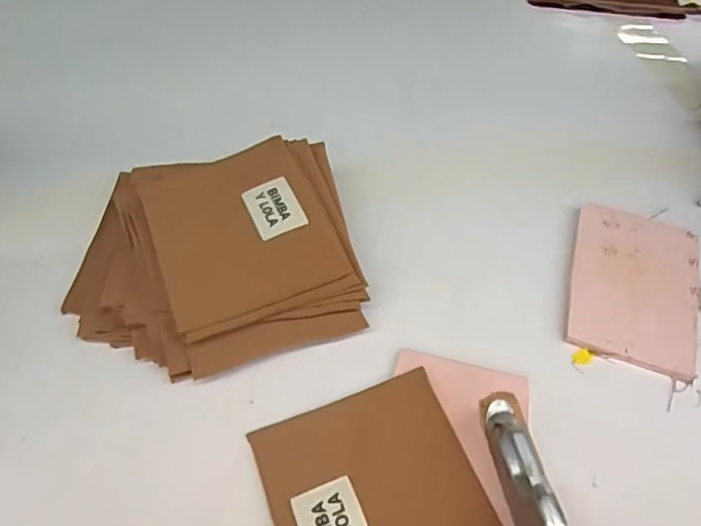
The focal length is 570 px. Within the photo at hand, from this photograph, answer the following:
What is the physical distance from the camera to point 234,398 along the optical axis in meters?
0.427

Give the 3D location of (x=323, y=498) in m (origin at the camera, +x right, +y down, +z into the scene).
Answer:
(-0.018, 0.155, 0.374)

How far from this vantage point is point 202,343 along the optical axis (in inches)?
16.71

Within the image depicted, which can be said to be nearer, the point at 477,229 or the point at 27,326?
the point at 27,326

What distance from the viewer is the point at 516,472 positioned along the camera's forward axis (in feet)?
1.154

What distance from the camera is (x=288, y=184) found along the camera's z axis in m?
0.502

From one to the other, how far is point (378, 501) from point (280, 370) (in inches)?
4.86

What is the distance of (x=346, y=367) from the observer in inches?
17.38

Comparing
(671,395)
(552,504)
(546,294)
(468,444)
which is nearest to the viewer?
(552,504)

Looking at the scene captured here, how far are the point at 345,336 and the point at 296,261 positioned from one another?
7.2 cm

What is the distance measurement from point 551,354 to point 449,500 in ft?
0.500

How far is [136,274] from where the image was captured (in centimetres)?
46.6

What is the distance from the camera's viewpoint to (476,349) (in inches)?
18.07

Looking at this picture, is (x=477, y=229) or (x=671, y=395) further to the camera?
(x=477, y=229)

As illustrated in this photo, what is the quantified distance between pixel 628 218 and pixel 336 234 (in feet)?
1.001

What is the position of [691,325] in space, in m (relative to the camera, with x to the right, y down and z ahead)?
(0.294, 0.054, 0.472)

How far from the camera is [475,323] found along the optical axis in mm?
471

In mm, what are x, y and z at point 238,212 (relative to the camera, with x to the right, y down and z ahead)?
(-94, -43, 487)

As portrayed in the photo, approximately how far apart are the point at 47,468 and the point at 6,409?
5.8 centimetres

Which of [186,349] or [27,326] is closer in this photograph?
[186,349]

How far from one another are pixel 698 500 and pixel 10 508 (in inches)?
18.34

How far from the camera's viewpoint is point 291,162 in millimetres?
524

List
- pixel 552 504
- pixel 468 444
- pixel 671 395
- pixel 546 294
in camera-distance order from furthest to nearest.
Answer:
pixel 546 294 > pixel 671 395 > pixel 468 444 > pixel 552 504
